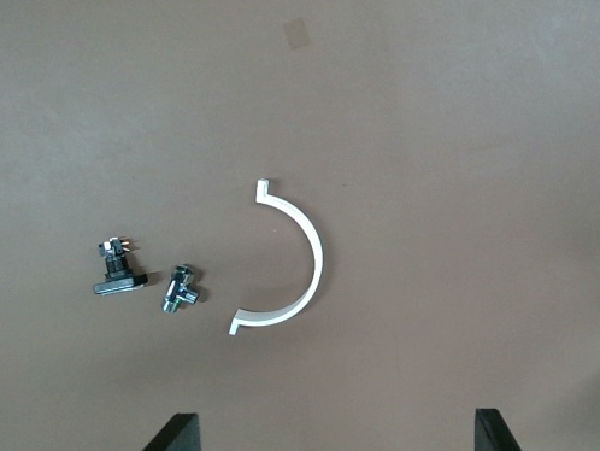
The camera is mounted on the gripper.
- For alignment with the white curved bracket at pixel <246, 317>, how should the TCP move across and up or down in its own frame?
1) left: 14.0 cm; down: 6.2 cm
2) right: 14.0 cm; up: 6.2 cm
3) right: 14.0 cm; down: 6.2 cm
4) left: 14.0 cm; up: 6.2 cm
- 1)
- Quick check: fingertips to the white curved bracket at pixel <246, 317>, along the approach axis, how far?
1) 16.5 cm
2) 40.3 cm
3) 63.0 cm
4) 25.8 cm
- 2)
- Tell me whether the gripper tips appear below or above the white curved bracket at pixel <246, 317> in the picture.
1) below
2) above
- 1)
